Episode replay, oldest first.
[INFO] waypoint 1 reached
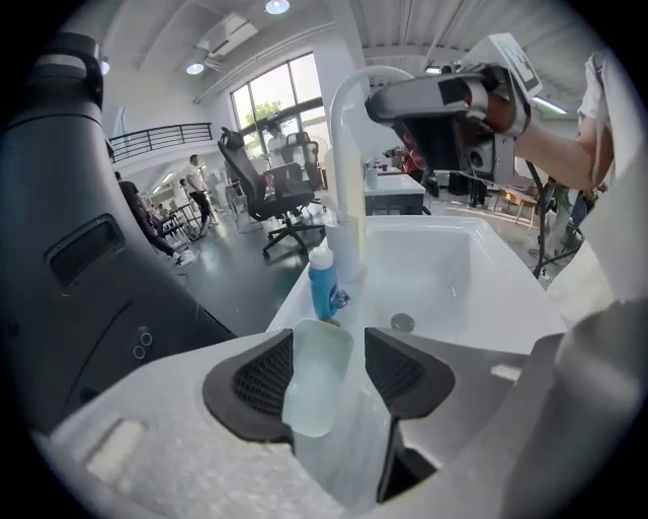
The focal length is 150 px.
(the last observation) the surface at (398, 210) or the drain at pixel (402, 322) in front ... The drain at pixel (402, 322)
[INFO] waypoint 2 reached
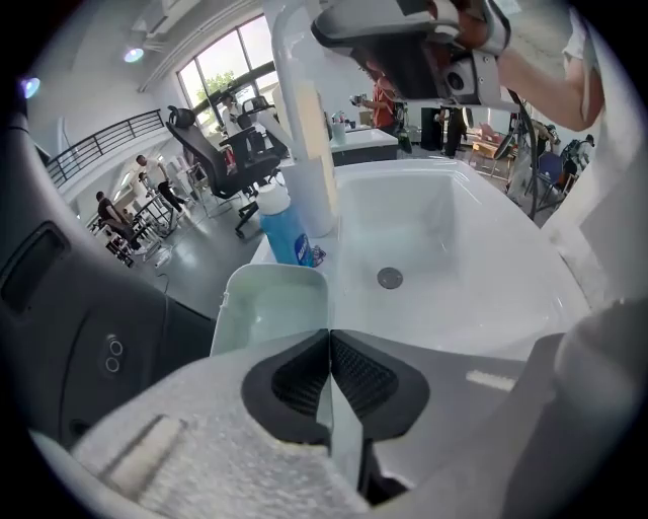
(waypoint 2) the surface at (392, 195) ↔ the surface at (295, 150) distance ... 29.6 centimetres
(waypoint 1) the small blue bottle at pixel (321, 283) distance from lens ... 17.9 centimetres
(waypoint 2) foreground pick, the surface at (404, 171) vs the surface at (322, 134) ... The surface at (322, 134)
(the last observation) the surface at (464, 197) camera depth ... 26.7 centimetres
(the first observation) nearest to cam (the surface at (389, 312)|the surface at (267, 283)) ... The surface at (389, 312)
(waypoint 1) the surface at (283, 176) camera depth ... 101.4 centimetres
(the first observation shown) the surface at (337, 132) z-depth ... 17.9 centimetres
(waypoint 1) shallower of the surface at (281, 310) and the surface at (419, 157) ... The surface at (419, 157)
